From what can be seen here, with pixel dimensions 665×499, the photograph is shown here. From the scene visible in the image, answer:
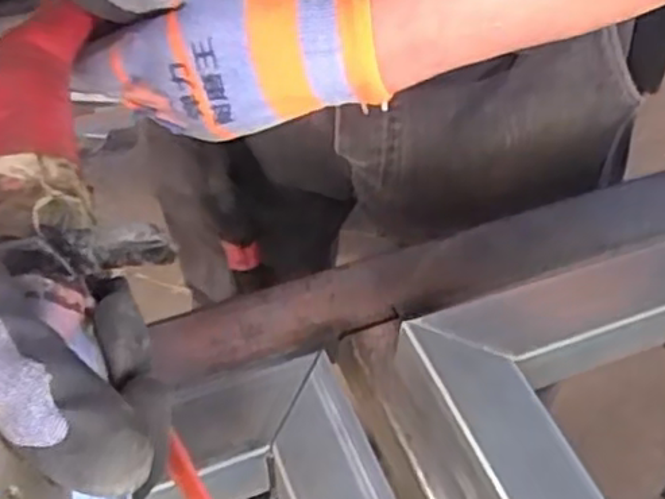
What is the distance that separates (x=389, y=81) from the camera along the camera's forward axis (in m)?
0.415

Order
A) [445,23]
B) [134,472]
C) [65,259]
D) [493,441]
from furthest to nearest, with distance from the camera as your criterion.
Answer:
[445,23] > [493,441] > [65,259] > [134,472]

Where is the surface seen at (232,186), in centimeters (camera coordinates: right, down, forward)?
(-7.7, -4.8, 62.2)

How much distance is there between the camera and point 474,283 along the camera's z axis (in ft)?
1.598

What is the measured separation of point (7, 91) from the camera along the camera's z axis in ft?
1.114

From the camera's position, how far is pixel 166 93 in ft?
1.317

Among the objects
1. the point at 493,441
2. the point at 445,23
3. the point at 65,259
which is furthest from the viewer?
the point at 445,23

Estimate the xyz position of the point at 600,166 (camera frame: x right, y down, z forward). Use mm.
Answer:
(209, -65, 617)

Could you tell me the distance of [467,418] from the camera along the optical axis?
355 mm

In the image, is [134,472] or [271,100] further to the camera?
[271,100]

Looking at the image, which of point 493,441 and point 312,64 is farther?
point 312,64

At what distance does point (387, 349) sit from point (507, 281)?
0.329ft

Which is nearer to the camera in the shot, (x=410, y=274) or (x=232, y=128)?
(x=232, y=128)

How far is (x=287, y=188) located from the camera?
2.107ft

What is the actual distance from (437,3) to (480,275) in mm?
173

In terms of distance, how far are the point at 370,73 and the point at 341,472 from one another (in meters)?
0.196

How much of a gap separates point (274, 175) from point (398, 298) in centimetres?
18.0

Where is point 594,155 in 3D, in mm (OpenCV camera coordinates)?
(199, -71, 603)

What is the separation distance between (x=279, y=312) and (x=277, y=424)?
12.5cm

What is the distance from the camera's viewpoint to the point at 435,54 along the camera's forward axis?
409mm

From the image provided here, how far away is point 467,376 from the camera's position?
0.371 meters

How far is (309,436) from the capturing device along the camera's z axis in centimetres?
34.8

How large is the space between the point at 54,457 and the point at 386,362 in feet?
0.865
